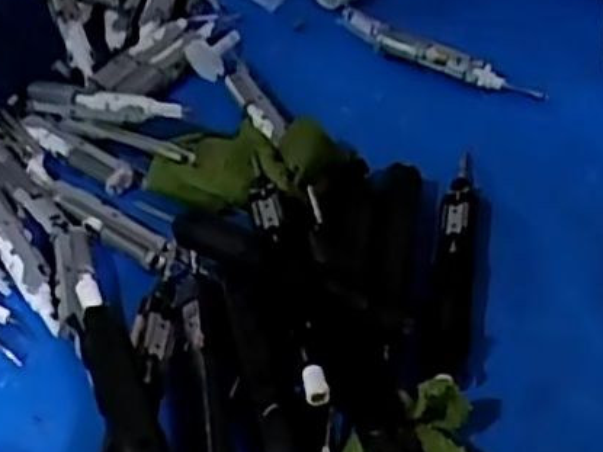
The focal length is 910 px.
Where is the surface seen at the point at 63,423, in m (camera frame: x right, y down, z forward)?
(-0.108, 0.090, 0.414)

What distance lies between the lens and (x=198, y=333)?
425 millimetres

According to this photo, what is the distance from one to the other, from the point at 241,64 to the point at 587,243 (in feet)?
0.819

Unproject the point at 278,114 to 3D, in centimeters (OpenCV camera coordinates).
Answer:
(-1.3, -6.6, 54.6)

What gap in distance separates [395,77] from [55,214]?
234 millimetres

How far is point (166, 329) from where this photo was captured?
1.423ft

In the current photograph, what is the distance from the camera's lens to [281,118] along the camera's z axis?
546 mm

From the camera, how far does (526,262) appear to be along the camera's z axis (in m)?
0.475

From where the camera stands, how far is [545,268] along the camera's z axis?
0.473m

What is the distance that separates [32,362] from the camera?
0.442 m

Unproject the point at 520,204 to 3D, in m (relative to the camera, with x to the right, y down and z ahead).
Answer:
(0.125, -0.012, 0.515)

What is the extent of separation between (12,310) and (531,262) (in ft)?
0.877

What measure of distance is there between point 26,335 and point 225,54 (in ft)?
0.785

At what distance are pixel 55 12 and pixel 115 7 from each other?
4.0 centimetres

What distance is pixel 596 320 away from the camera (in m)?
0.452

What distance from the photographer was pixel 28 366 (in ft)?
1.448

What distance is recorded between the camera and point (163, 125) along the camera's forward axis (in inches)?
21.10
